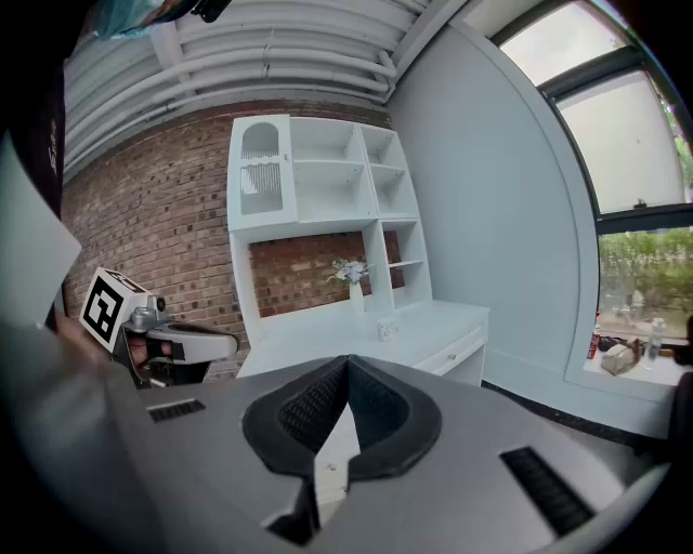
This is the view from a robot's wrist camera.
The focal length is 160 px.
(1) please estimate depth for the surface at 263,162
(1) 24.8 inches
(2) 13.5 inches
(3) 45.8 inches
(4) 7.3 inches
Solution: (1)
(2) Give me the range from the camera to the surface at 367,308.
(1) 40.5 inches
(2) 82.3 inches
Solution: (1)
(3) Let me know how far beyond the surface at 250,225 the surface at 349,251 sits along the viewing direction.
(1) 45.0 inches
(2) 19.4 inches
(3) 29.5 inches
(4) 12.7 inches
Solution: (2)
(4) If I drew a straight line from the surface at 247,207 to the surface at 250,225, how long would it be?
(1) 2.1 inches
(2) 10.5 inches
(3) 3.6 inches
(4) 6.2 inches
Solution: (3)
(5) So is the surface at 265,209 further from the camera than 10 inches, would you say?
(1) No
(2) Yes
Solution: (2)
